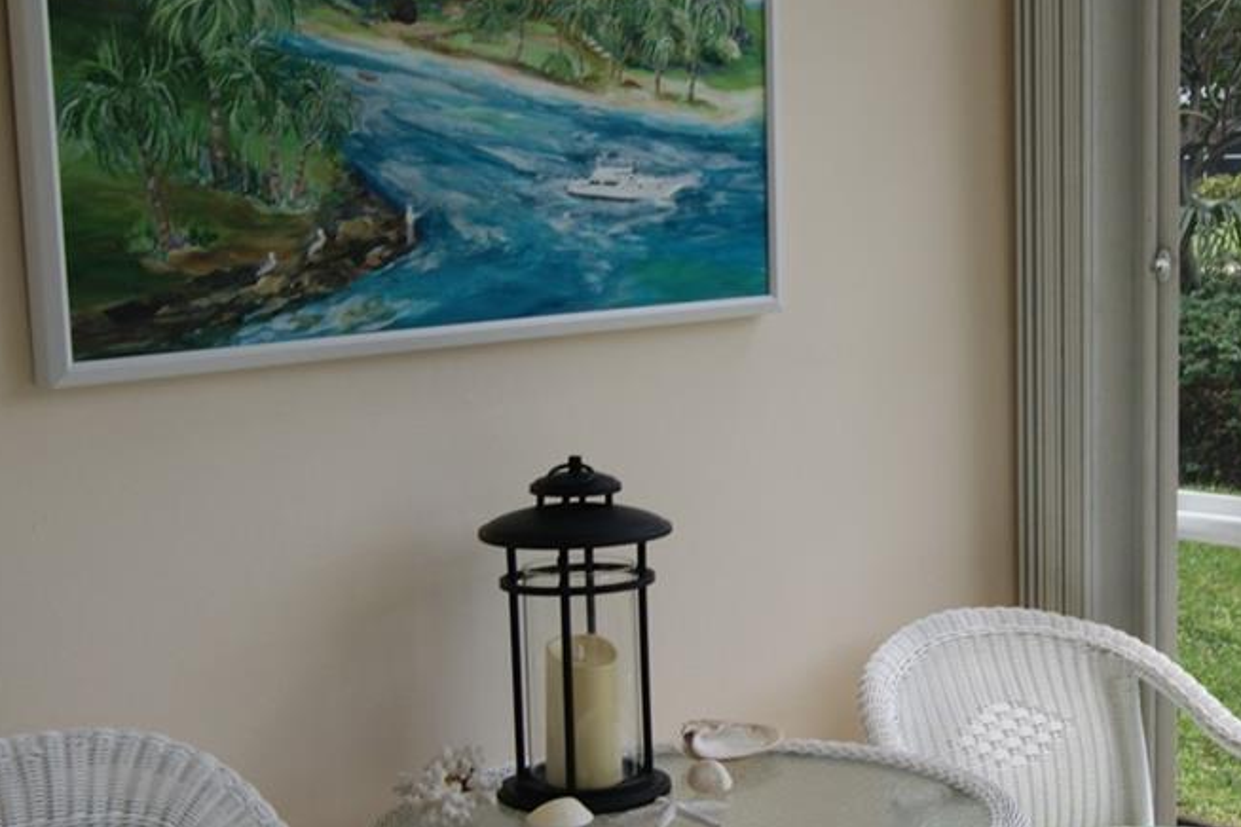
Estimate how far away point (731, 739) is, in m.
2.774
